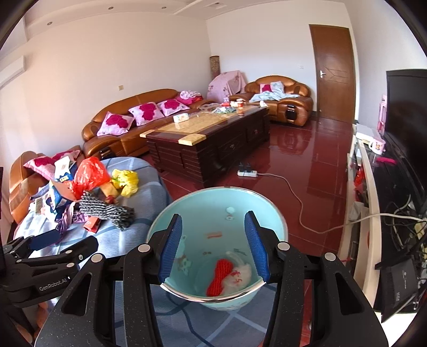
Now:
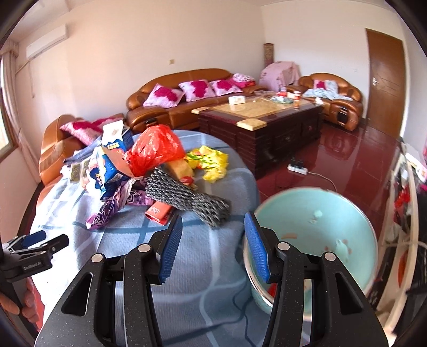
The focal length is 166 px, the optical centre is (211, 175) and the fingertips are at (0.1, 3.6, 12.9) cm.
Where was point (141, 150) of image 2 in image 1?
[79, 179]
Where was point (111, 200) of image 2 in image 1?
[61, 220]
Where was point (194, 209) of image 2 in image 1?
[109, 217]
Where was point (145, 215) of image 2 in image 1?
[84, 228]
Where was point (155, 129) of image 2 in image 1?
[87, 161]
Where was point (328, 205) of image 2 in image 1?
[237, 200]
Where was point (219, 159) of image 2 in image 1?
[126, 178]
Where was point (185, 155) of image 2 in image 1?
[110, 178]
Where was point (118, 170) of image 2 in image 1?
[62, 197]
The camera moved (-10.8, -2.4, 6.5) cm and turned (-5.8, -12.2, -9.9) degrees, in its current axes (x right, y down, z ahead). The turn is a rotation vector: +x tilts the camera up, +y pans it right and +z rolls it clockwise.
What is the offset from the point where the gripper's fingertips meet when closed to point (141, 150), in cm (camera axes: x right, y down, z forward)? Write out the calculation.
Same point in image 1: (79, 179)
Lens distortion: too large to triangulate
Estimated depth ≈ 30.4 cm
Right of the camera ≈ -13.9 cm
Down from the camera ≈ -5.0 cm
Offset = (right, down, depth) − fingertips = (-13.9, -5.0, 30.4) − (0.1, 3.6, 12.9) = (-14.0, -8.6, 17.5) cm
Between the fingers? no
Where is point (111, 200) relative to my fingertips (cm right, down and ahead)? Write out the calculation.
Same point in image 1: (61, 220)
Lens distortion: too large to triangulate
Estimated depth ≈ 24.5 cm
Right of the camera ≈ -17.1 cm
Down from the camera ≈ 4.3 cm
Offset = (right, down, depth) − fingertips = (-17.1, 4.3, 24.5) − (0.1, 3.6, 12.9) = (-17.2, 0.7, 11.6) cm
Between the fingers? no
